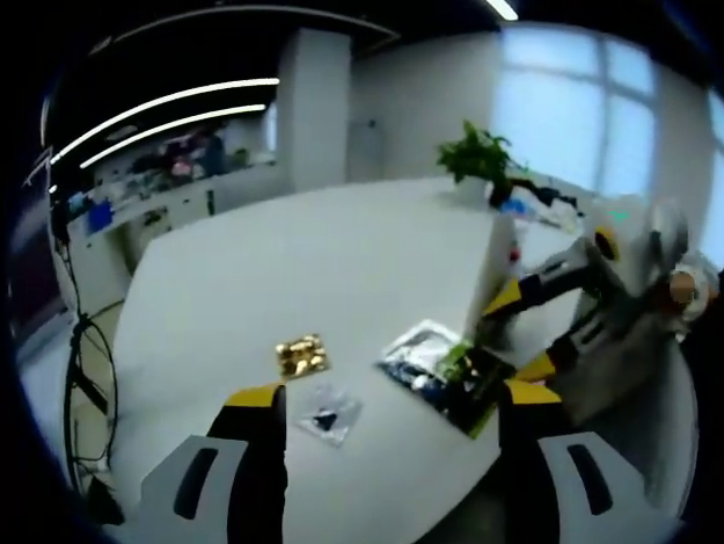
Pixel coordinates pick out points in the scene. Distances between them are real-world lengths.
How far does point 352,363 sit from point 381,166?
122.99 inches

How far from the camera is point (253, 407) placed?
80 millimetres

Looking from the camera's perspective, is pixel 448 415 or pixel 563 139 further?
pixel 563 139

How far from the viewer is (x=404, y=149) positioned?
8.792ft

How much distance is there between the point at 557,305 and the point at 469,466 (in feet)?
1.194

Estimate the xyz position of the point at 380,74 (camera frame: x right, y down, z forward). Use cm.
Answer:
(16.5, -260.0, 247.3)

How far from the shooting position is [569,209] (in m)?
0.897

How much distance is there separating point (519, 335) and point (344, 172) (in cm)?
295.3

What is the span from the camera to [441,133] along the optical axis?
2265 millimetres

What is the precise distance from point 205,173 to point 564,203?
427.7 centimetres

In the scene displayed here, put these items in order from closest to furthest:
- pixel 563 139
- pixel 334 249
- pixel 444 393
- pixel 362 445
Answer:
pixel 362 445
pixel 444 393
pixel 334 249
pixel 563 139

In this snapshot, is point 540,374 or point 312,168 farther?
point 312,168

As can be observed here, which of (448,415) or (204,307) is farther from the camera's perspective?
(204,307)

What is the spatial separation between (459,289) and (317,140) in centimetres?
266.1

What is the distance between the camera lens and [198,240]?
2.236 feet

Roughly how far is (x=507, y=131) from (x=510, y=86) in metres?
0.500

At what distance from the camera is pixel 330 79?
2150 millimetres

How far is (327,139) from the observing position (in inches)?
100.38

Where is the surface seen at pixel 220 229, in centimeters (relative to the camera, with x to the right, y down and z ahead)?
(-50.3, -15.4, 76.0)

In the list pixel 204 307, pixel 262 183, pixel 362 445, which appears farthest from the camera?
pixel 262 183

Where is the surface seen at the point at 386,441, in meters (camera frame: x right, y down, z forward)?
(0.020, 0.167, 0.201)

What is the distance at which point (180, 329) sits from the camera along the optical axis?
332 mm

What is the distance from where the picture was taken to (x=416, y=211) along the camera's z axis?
850 mm
